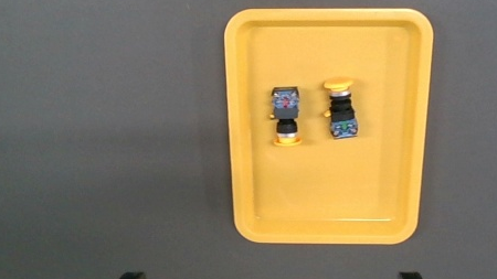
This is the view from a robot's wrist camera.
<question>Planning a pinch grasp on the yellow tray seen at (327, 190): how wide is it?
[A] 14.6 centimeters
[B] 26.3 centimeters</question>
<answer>B</answer>
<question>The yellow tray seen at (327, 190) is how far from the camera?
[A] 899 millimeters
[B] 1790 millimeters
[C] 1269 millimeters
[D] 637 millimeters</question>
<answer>D</answer>
